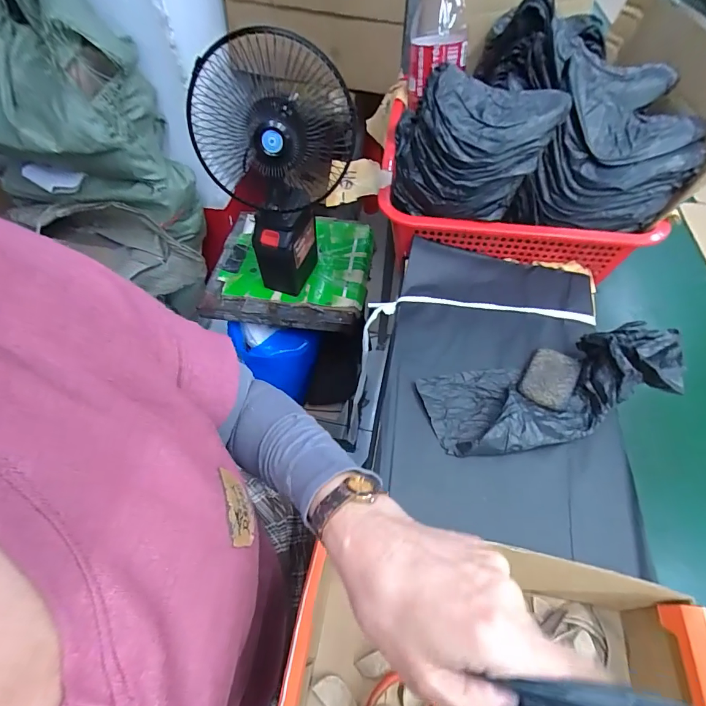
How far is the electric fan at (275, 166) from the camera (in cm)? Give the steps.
Endpoints: (204, 53), (315, 268)
True span ≈ 37.5 cm
Span in pixels = √((315 − 204)² + (268 − 53)²) = 242 px
Focal length ≈ 400 px
Depth = focal length × true span / span in pixels = 400 × 37.5 / 242 = 62.0 cm
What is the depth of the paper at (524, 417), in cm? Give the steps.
Endpoints: (431, 427), (683, 359)
True span ≈ 27.1 cm
Span in pixels = √((683 − 431)² + (427 − 359)²) = 261 px
Depth = focal length × true span / span in pixels = 400 × 27.1 / 261 = 41.5 cm
